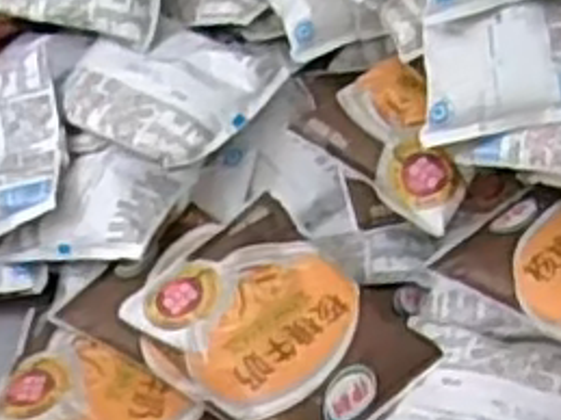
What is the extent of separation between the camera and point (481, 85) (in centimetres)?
57.0

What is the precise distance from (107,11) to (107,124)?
0.237 ft

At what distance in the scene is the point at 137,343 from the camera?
0.606m

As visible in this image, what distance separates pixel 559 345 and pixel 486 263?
0.052 m

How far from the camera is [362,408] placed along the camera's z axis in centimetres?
56.8

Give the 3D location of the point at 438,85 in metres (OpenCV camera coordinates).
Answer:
(0.075, -0.059, 0.586)

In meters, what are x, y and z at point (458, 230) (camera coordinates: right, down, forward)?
(0.090, 0.010, 0.622)

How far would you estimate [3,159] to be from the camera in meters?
0.665

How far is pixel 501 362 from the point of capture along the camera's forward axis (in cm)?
57.4

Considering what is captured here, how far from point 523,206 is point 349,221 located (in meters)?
0.091

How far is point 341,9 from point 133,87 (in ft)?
0.394

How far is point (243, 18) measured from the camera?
2.299 feet

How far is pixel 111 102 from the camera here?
0.667 metres

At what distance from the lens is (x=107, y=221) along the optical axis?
624 mm

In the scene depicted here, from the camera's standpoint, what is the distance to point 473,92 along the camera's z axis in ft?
1.871

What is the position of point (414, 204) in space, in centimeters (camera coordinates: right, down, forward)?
(6.6, -0.3, 60.6)

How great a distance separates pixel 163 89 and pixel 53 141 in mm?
65
